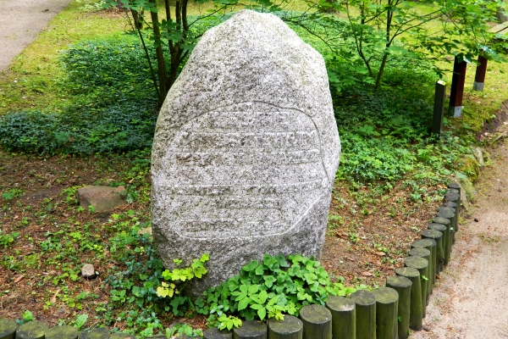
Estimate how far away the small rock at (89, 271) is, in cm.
386.7
